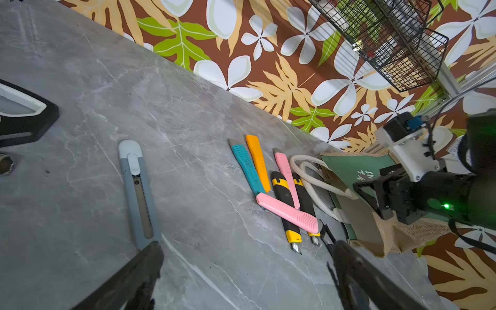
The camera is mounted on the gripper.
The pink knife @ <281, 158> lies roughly thirty-seven centimetres from the fingertips.
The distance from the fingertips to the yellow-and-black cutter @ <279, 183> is thirty centimetres.
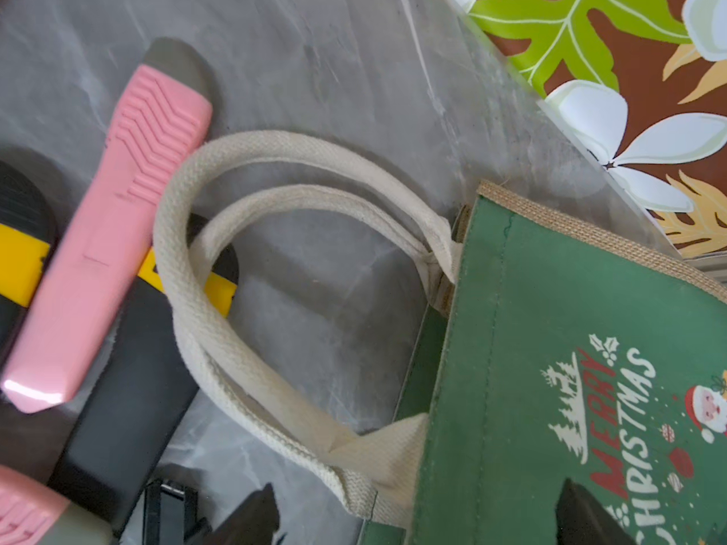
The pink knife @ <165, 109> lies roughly nineteen centimetres from the fingertips.
